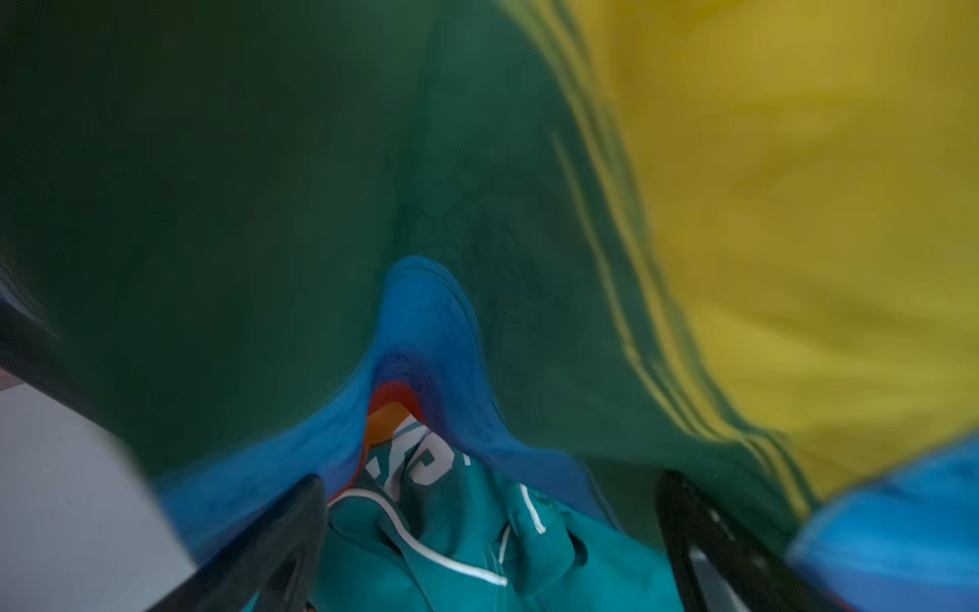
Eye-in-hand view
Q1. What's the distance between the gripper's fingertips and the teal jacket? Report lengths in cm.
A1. 15.2 cm.

